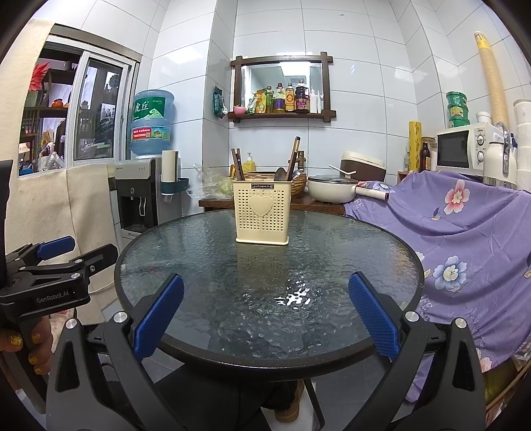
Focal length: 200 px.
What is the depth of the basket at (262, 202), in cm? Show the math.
Actual size ≈ 13.3 cm
Opposite edges: (235, 210), (289, 213)
Apparent size = √((289 - 235)² + (213 - 210)²) = 54 px
Depth = focal length × actual size / apparent size = 200 × 13.3 / 54 = 49.3 cm
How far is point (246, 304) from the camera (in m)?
0.279
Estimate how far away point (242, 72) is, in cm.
132.5
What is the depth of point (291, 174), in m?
0.498
